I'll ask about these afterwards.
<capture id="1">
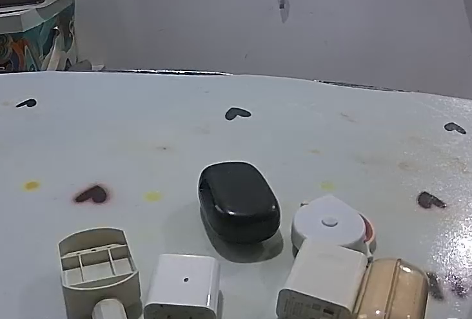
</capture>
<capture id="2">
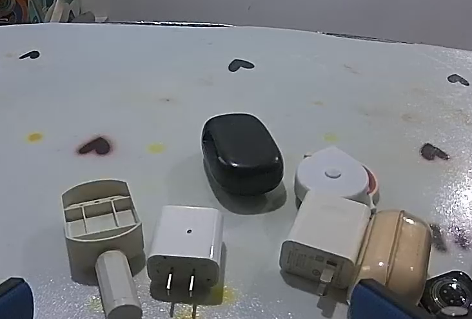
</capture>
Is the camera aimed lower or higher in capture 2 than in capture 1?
lower
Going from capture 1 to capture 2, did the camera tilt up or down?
down
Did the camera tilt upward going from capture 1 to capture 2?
no
